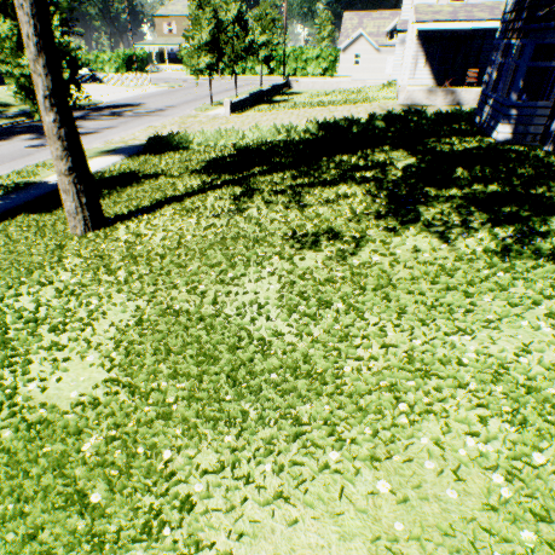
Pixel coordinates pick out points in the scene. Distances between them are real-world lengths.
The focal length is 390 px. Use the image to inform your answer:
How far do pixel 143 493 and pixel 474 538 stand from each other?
2474 millimetres

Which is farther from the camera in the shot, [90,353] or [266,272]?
[266,272]

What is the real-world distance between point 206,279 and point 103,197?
7.13 m

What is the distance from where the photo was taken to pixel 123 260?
23.3 feet

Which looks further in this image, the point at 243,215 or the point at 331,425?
the point at 243,215

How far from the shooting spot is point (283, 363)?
4.24 m

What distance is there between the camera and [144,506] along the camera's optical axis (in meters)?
2.85

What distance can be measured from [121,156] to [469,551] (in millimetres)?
17727

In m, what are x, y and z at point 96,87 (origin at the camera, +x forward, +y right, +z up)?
(41.90, -19.40, 20.02)

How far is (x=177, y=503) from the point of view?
291cm

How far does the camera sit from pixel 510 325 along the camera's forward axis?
4605 millimetres

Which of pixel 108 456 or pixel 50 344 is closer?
pixel 108 456

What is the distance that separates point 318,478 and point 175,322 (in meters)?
2.87

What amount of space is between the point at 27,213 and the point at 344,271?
975 centimetres

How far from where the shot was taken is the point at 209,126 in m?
23.1

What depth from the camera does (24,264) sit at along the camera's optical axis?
7610 millimetres

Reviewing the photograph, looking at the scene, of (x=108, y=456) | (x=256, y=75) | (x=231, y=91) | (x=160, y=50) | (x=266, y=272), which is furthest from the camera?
(x=160, y=50)

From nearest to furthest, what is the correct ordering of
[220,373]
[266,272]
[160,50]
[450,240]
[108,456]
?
[108,456] → [220,373] → [266,272] → [450,240] → [160,50]

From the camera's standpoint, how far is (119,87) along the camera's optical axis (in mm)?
43297

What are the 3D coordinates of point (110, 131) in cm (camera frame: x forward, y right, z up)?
(2216, -951, 821)

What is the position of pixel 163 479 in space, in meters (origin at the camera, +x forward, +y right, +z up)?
(3.05, -0.95, -1.69)

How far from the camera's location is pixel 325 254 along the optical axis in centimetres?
663

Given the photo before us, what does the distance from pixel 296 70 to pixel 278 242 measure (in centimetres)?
5726
